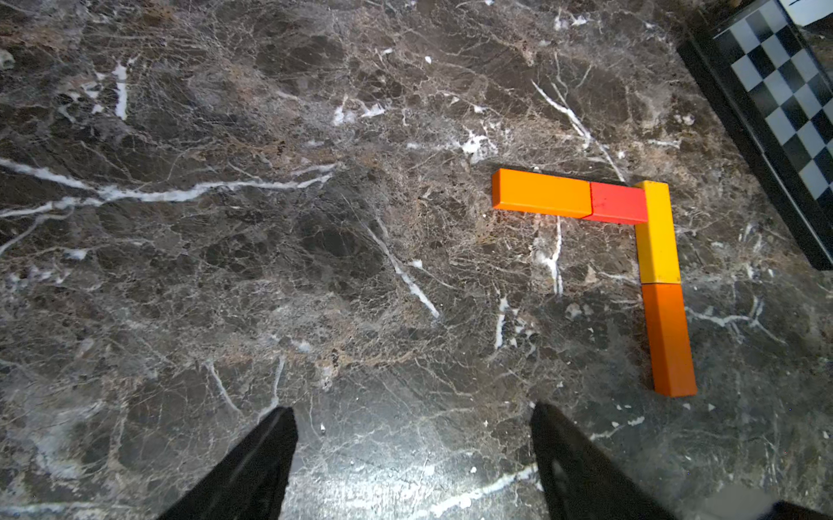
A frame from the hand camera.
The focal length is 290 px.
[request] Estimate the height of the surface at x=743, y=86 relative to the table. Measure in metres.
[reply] Approximately 0.030 m.
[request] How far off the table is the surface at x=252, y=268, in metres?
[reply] Approximately 0.000 m.
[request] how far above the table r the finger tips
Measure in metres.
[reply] Approximately 0.122 m.
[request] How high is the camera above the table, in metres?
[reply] Approximately 0.222 m.
